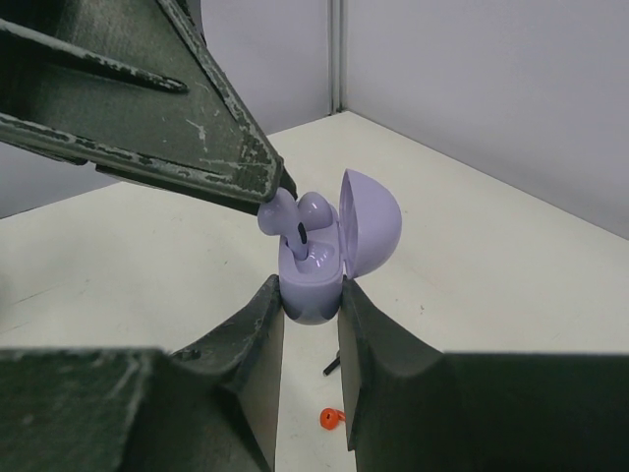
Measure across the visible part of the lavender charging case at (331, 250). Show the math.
Actual size ≈ 4.8 cm
Opposite edges: (283, 303), (387, 191)
Size in the image = √((387 - 283)² + (303 - 191)²) = 153 px
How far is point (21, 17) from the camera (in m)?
0.10
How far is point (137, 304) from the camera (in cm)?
42.2
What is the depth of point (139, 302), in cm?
42.3
